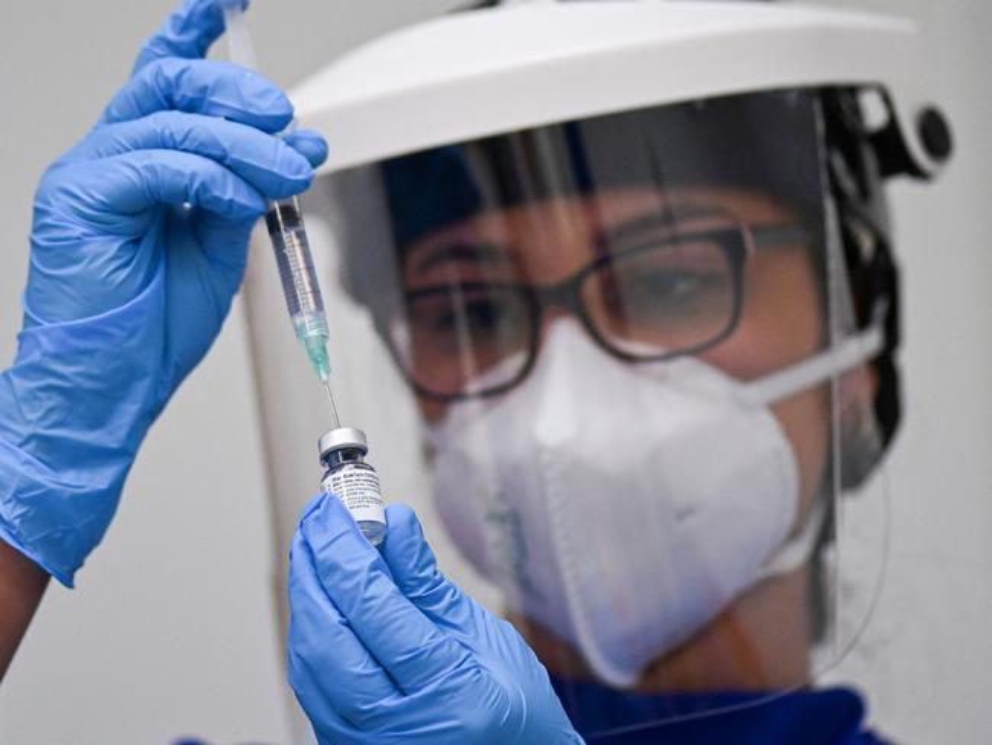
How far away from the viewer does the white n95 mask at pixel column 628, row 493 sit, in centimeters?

59.2

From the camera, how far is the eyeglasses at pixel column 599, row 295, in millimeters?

601

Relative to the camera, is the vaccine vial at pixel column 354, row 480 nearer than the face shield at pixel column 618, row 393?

Yes

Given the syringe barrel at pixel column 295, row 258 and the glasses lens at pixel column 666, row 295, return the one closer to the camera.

syringe barrel

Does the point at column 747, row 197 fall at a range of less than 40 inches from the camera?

Yes

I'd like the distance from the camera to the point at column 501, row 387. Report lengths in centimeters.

60.5

